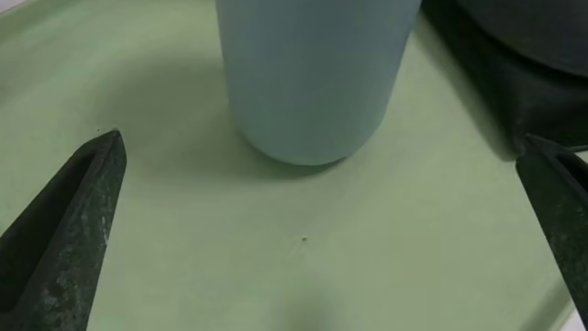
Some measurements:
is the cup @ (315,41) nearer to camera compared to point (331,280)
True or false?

True

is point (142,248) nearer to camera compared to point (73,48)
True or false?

True

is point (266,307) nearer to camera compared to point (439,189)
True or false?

True

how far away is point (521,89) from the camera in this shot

It's 0.227 meters away.

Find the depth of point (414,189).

I'd say 0.221 meters.

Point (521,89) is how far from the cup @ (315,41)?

Estimated: 0.114 meters.

